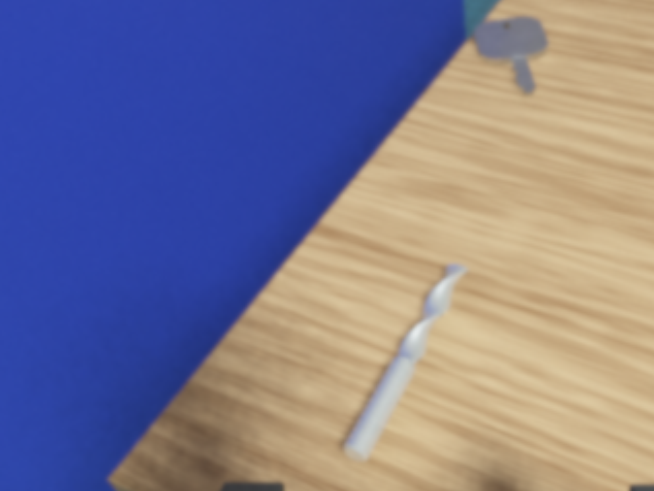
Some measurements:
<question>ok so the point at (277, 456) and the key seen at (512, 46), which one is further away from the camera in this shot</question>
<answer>The key seen at (512, 46) is the farther one.</answer>
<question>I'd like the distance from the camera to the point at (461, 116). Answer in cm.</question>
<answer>The point at (461, 116) sits about 31.9 cm away.</answer>
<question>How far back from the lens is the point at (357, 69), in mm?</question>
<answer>I'd estimate 805 mm.</answer>
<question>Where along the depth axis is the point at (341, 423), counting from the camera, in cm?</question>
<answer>Close to 23.5 cm.</answer>
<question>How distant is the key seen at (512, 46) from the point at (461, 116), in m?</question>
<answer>Just about 0.042 m.</answer>
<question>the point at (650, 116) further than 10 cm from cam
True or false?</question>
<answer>true</answer>
